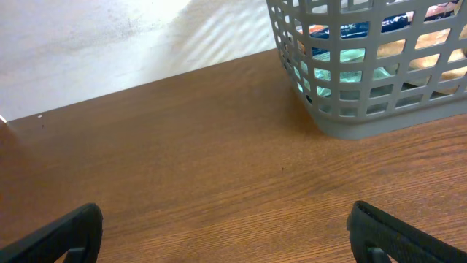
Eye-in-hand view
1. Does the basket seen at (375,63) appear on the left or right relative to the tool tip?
right
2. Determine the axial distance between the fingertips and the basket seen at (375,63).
around 15.3 centimetres
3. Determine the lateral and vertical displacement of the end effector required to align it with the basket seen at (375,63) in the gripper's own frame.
13.0 centimetres to the right / 3.4 centimetres up
